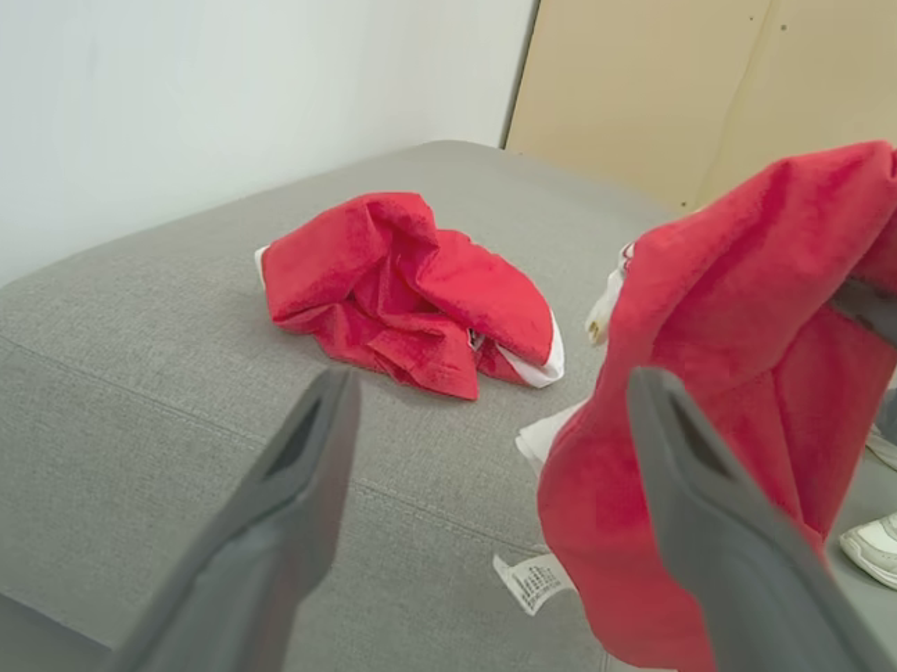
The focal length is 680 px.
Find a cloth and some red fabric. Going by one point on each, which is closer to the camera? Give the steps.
Cloth: pixel (412, 302), depth ≈ 47.3 cm
Red fabric: pixel (843, 212), depth ≈ 19.4 cm
Compare the depths: 19.4 < 47.3
Closer to the camera: red fabric
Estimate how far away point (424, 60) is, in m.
1.172
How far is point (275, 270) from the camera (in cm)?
47.7
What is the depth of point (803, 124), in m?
1.554
